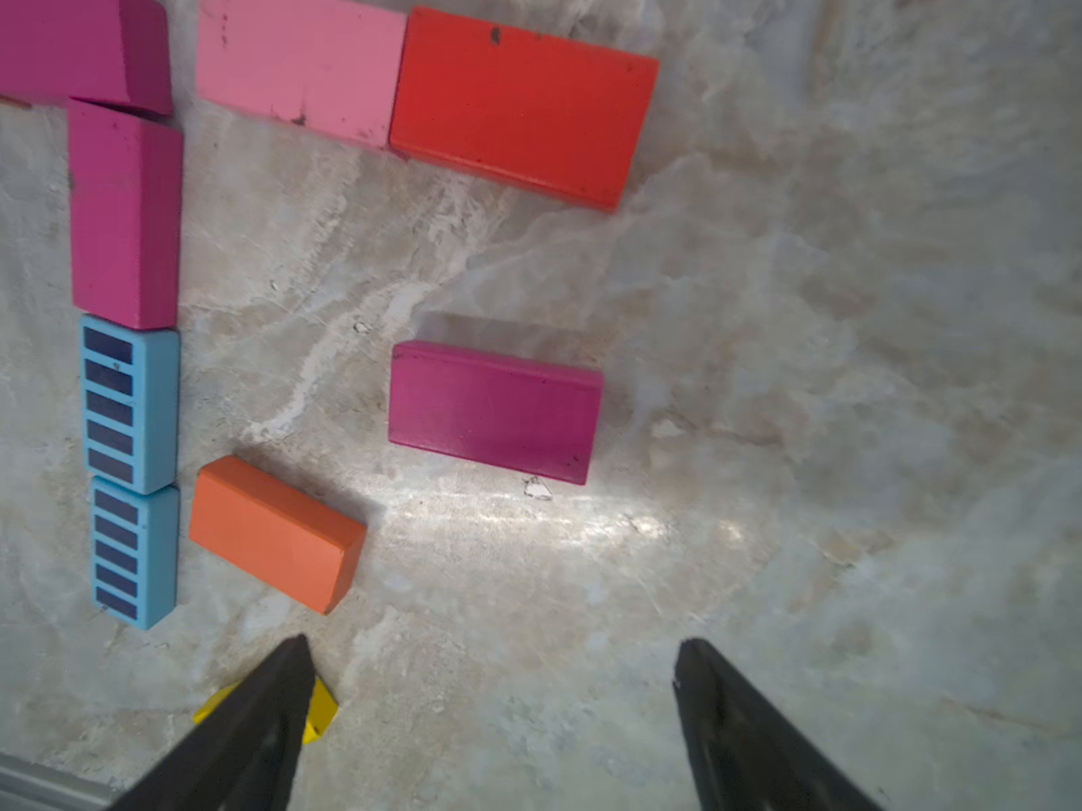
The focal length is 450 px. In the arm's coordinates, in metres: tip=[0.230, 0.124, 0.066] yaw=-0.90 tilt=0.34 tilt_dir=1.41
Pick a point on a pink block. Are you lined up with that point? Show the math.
Pink block: pixel (496, 409)
Where the gripper would land: (546, 530)
Gap right in the picture ≈ -0.013 m
Gap up in the picture ≈ 0.041 m
Picture right, in the arm's axes = (cos(yaw), sin(yaw)) = (cos(-0.90), sin(-0.90)) = (0.622, -0.783)
Picture up, in the arm's axes = (-sin(yaw), cos(yaw)) = (0.783, 0.622)
Move = gap right × picture right + gap up × picture up = -0.013 × (0.622, -0.783) + 0.041 × (0.783, 0.622) = (0.024, 0.036) m
New position = tip + move = (0.230, 0.124) + (0.024, 0.036) = (0.254, 0.160) m
Distance to move = √(0.024² + 0.036²) = 0.043 m
Lined up (within 0.02 m)? 0.043 ≥ 0.02, so no
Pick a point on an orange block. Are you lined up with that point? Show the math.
Orange block: pixel (262, 525)
Where the gripper would land: (546, 530)
Gap right in the picture ≈ -0.098 m
Gap up in the picture ≈ -0.003 m
Picture right, in the arm's axes = (cos(yaw), sin(yaw)) = (cos(-0.90), sin(-0.90)) = (0.622, -0.783)
Picture up, in the arm's axes = (-sin(yaw), cos(yaw)) = (0.783, 0.622)
Move = gap right × picture right + gap up × picture up = -0.098 × (0.622, -0.783) + (-0.003) × (0.783, 0.622) = (-0.063, 0.075) m
New position = tip + move = (0.230, 0.124) + (-0.063, 0.075) = (0.167, 0.199) m
Distance to move = √((-0.063)² + 0.075²) = 0.098 m
Lined up (within 0.02 m)? 0.098 ≥ 0.02, so no
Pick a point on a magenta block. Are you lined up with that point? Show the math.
Magenta block: pixel (126, 153)
Where the gripper would land: (546, 530)
Gap right in the picture ≈ -0.131 m
Gap up in the picture ≈ 0.110 m
Picture right, in the arm's axes = (cos(yaw), sin(yaw)) = (cos(-0.90), sin(-0.90)) = (0.622, -0.783)
Picture up, in the arm's axes = (-sin(yaw), cos(yaw)) = (0.783, 0.622)
Move = gap right × picture right + gap up × picture up = -0.131 × (0.622, -0.783) + 0.110 × (0.783, 0.622) = (0.005, 0.171) m
New position = tip + move = (0.230, 0.124) + (0.005, 0.171) = (0.235, 0.295) m
Distance to move = √(0.005² + 0.171²) = 0.171 m
Lined up (within 0.02 m)? 0.171 ≥ 0.02, so no
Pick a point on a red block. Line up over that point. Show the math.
Red block: pixel (523, 108)
Where the gripper would land: (546, 530)
Gap right in the picture ≈ -0.007 m
Gap up in the picture ≈ 0.112 m
Picture right, in the arm's axes = (cos(yaw), sin(yaw)) = (cos(-0.90), sin(-0.90)) = (0.622, -0.783)
Picture up, in the arm's axes = (-sin(yaw), cos(yaw)) = (0.783, 0.622)
Move = gap right × picture right + gap up × picture up = -0.007 × (0.622, -0.783) + 0.112 × (0.783, 0.622) = (0.083, 0.075) m
New position = tip + move = (0.230, 0.124) + (0.083, 0.075) = (0.313, 0.199) m
Distance to move = √(0.083² + 0.075²) = 0.112 m
Already lined up (within 0.02 m)? 0.112 ≥ 0.02, so no
